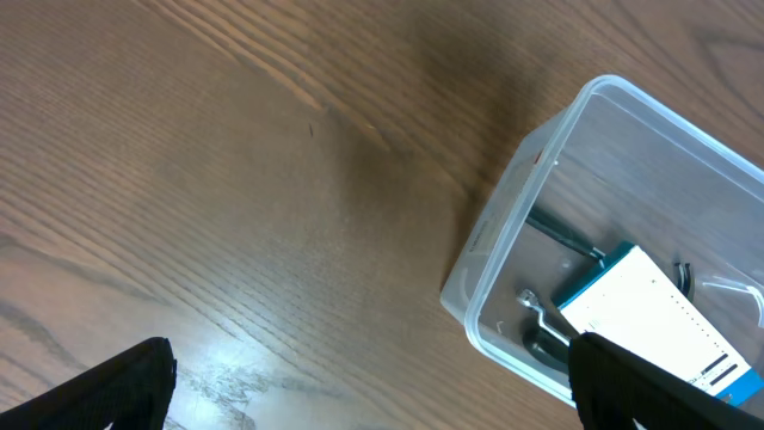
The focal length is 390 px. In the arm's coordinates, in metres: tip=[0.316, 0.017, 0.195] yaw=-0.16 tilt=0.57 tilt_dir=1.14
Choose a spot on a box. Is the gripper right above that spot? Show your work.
Box: at (618, 167)
Going straight down, the gripper lands at: (338, 283)
Offset right in the picture ≈ 0.244 m
Offset up in the picture ≈ 0.100 m
Picture right, in the arm's axes = (cos(yaw), sin(yaw)) = (cos(-0.16), sin(-0.16)) = (0.987, -0.159)
Picture up, in the arm's axes = (-sin(yaw), cos(yaw)) = (0.159, 0.987)
Move = offset right · picture right + offset up · picture up = 0.244 · (0.987, -0.159) + 0.100 · (0.159, 0.987) = (0.257, 0.060) m
New position = tip + move = (0.316, 0.017) + (0.257, 0.060) = (0.573, 0.077) m
Length of the move = √(0.257² + 0.060²) = 0.264 m
Lined up (within 0.02 m)? 0.264 ≥ 0.02, so no
